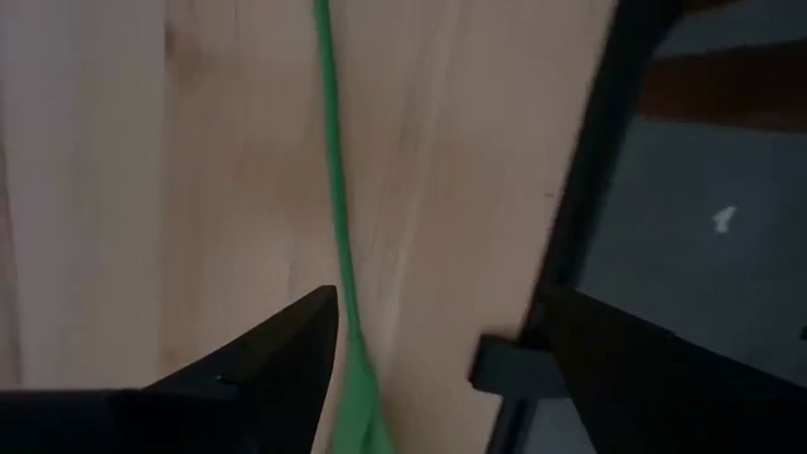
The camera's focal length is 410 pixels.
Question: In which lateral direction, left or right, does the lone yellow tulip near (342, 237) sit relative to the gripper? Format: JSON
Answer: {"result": "left"}

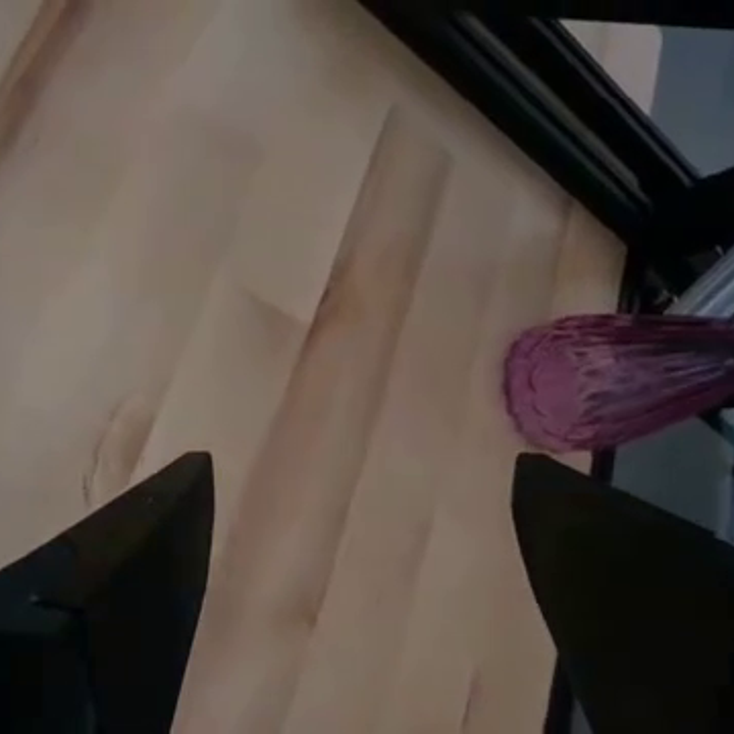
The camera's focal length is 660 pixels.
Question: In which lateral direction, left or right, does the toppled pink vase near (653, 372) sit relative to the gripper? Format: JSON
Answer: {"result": "right"}

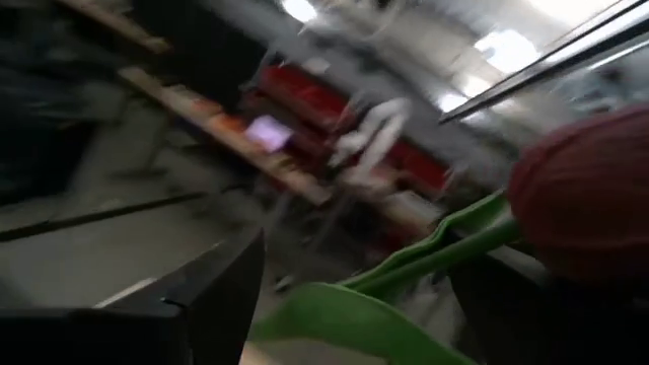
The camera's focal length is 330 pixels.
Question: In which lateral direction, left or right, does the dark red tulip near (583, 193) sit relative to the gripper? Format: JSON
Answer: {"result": "right"}

